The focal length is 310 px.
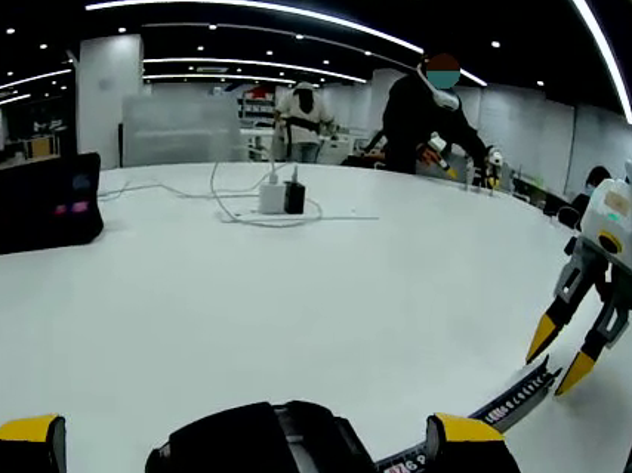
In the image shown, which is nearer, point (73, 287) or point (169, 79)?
point (73, 287)

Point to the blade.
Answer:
(514,401)

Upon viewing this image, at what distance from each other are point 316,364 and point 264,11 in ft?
16.374

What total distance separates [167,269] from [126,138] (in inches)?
33.37

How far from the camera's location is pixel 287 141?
2.925m

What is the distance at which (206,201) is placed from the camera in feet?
1.911

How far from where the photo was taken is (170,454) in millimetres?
74

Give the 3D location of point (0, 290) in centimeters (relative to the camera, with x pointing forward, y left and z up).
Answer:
(21.4, 35.2, -4.9)

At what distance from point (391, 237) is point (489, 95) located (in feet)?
18.990

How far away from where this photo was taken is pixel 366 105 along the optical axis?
236.87 inches

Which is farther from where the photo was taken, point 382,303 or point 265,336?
point 382,303

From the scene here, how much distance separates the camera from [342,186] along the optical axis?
873mm

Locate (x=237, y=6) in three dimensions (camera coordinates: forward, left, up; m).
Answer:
(3.491, 0.889, 3.342)

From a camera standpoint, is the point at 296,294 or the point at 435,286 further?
the point at 435,286

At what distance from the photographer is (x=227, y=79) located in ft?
17.483

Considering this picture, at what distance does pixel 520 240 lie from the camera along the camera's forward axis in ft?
2.302

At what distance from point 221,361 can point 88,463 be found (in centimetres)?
12.3

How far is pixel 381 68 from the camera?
5.857 meters
